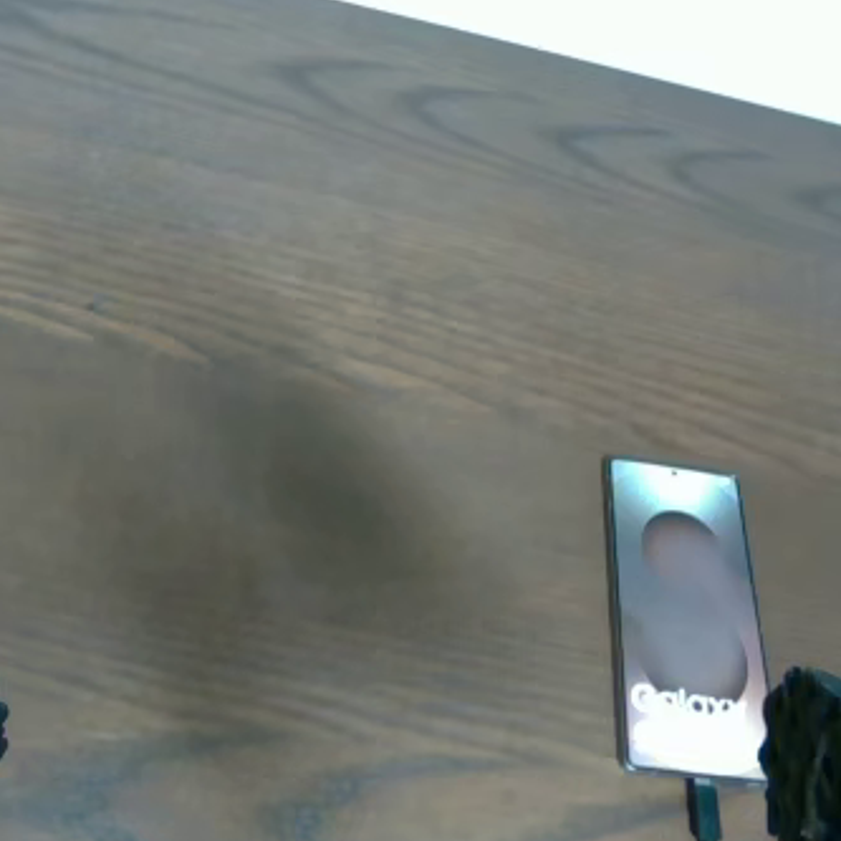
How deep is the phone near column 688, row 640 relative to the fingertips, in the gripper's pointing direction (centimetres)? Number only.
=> 25
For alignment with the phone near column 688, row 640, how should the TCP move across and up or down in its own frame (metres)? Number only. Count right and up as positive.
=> 0.15, -0.20
